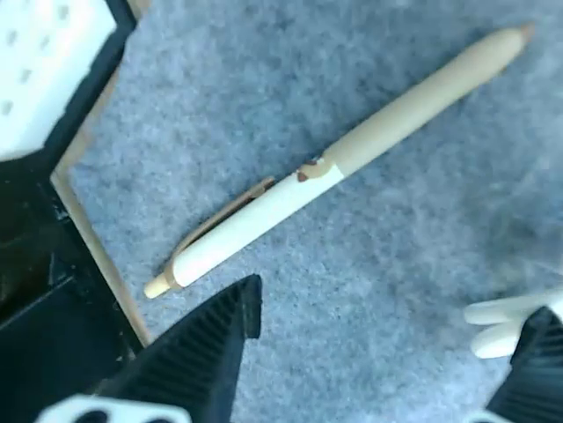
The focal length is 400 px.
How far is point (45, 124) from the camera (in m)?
0.117
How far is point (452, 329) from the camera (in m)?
0.139
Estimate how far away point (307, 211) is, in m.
0.131
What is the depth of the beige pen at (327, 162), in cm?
12.4
